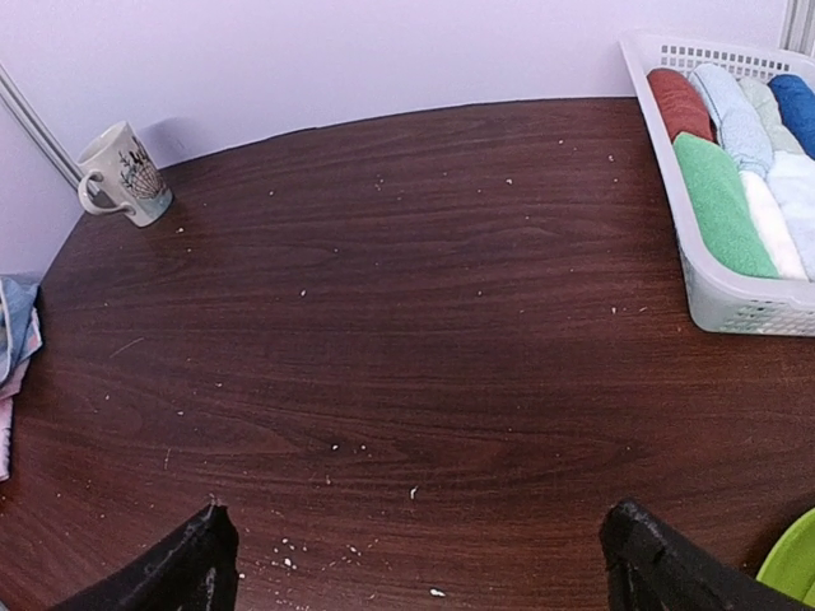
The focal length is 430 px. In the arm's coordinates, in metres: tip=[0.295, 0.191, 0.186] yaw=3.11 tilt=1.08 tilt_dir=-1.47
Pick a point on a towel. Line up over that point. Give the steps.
Towel: at (743, 136)
Spot straight below the gripper: (490, 561)
Offset right in the image ~ 0.267 m
Offset up in the image ~ 0.269 m
Image right, in the arm's axes = (cos(yaw), sin(yaw)) = (cos(3.11), sin(3.11)) = (-1.000, 0.032)
Image up, in the arm's axes = (-sin(yaw), cos(yaw)) = (-0.032, -1.000)
Move = offset right * image right + offset up * image up = 0.267 * (-1.000, 0.032) + 0.269 * (-0.032, -1.000) = (-0.276, -0.260) m
Goal = tip + move = (0.295, 0.191) + (-0.276, -0.260) = (0.019, -0.069) m
Length of the move = sqrt((-0.276)**2 + (-0.260)**2) = 0.379 m
Lined up before moving (within 0.02 m)? 0.379 >= 0.02, so no
